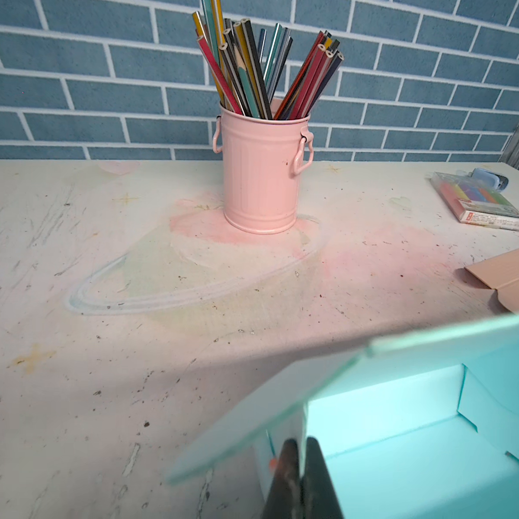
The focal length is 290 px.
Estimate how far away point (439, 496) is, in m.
0.176
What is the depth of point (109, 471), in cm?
16.4
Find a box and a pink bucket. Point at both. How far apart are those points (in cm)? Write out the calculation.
Box: at (437, 413), depth ≈ 21.6 cm
Pink bucket: at (262, 146), depth ≈ 28.8 cm
Gap in the image plane ≈ 25.7 cm
Depth gap = 28.8 − 21.6 = 7.2 cm
Straight-line distance = √(gap in the image plane² + depth gap²) = √(25.7² + 7.2²) = 26.7 cm
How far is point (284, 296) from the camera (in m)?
0.281
